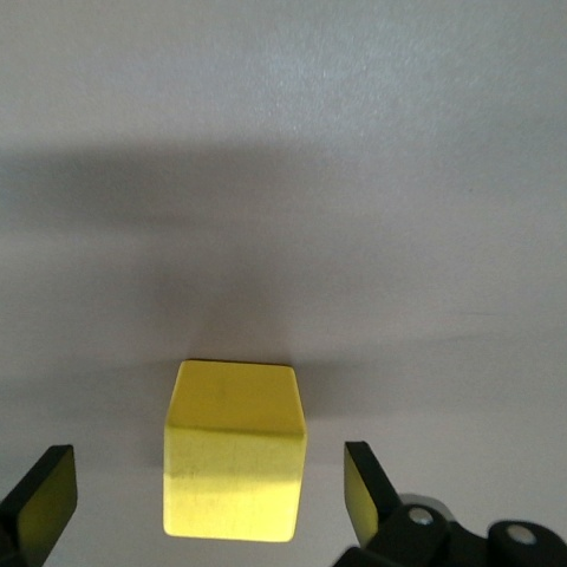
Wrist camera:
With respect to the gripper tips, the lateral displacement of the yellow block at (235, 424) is 0.9 centimeters to the right.
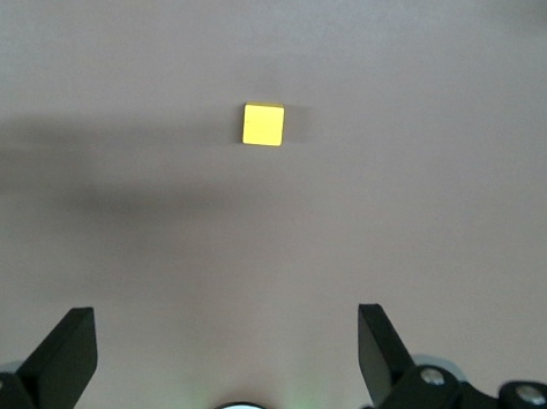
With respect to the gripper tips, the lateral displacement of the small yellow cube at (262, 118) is 2.2 centimeters to the right.
